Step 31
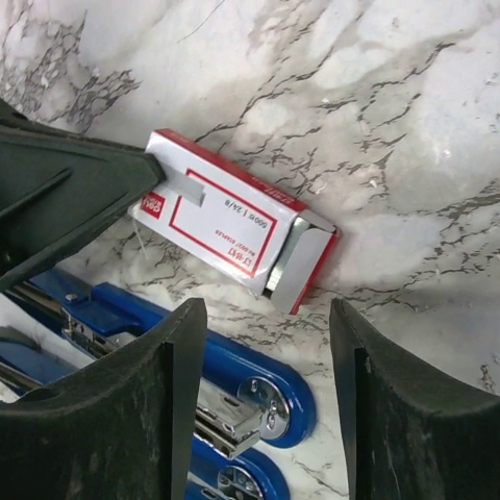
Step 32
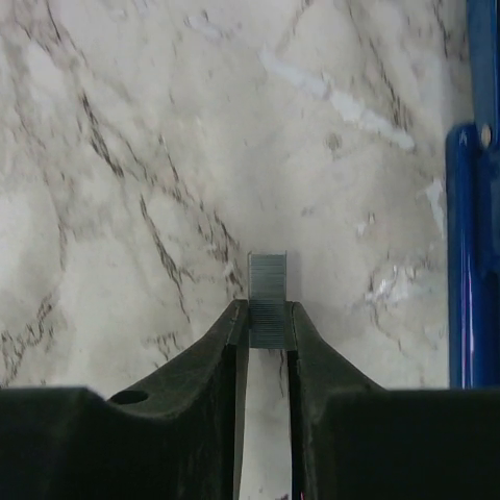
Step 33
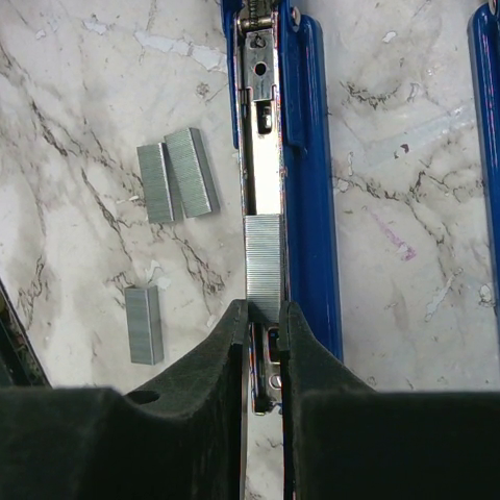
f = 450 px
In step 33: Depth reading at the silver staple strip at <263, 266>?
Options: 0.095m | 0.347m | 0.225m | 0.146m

0.146m

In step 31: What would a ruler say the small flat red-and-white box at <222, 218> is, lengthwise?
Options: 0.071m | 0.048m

0.071m

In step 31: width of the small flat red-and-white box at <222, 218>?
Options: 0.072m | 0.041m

0.041m

